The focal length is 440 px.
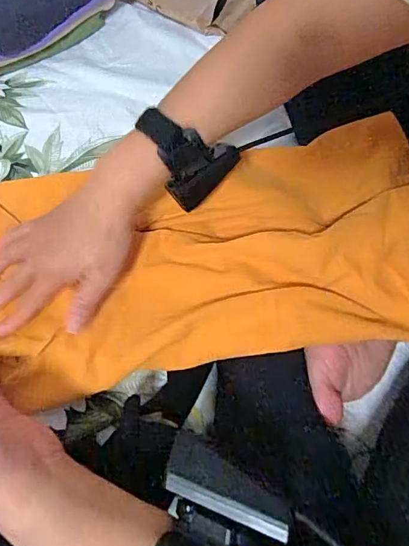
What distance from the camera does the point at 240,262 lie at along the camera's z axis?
420 mm

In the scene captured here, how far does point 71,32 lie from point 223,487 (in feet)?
1.642

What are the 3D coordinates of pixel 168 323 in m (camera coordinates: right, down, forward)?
(-0.033, 0.037, 0.401)

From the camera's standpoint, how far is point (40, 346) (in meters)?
0.389

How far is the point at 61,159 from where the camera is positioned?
1.536ft

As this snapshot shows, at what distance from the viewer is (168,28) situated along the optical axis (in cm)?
54.7

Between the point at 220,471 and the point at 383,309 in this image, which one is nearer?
the point at 220,471

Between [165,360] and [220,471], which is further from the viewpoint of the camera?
[165,360]

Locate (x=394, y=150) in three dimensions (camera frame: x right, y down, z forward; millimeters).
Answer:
(185, -127, 461)

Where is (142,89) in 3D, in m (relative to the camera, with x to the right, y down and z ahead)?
(-0.074, -0.226, 0.508)

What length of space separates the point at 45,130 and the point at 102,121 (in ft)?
0.225

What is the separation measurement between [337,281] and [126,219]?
0.622 feet

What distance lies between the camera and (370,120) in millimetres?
458

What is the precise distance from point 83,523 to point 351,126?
0.398m

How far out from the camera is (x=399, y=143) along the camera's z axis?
0.459 m

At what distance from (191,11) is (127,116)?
18.2cm

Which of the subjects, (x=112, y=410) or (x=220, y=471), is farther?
(x=112, y=410)

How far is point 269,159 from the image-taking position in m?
0.474

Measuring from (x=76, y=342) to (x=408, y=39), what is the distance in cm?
34.0

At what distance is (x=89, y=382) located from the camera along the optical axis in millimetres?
383

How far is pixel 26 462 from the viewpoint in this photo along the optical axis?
0.291m
